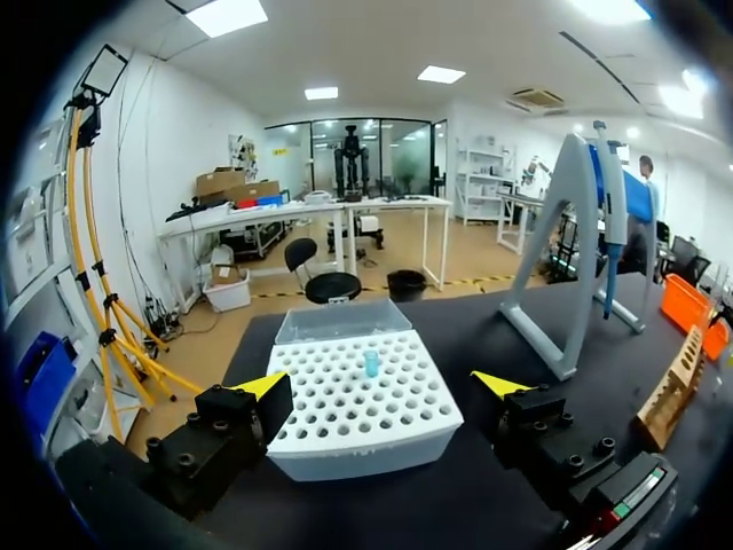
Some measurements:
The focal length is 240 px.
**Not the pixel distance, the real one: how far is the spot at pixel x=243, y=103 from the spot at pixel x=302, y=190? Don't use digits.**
Two hundred sixty-one centimetres.

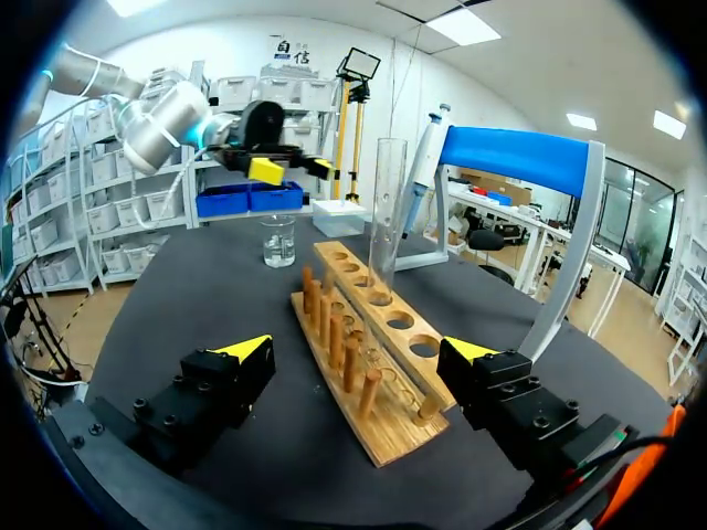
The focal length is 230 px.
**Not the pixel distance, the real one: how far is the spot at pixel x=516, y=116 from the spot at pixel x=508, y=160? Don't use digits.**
Five hundred seven centimetres.

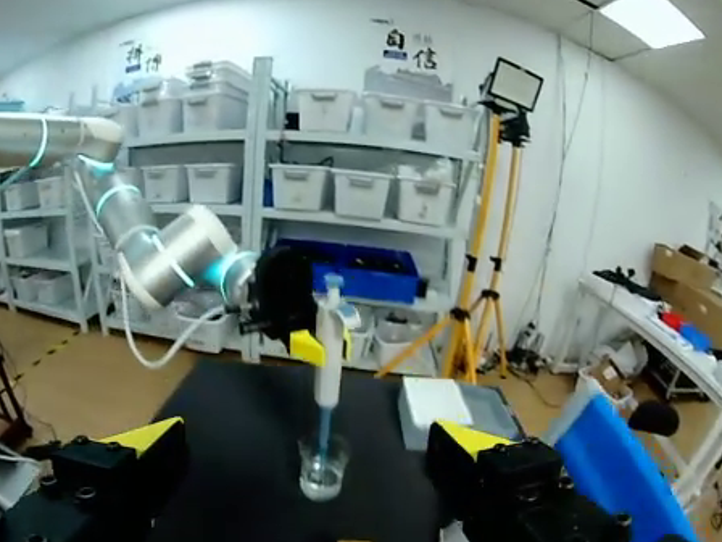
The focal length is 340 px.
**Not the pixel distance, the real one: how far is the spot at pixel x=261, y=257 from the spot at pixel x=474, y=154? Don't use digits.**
One hundred fifty-one centimetres.

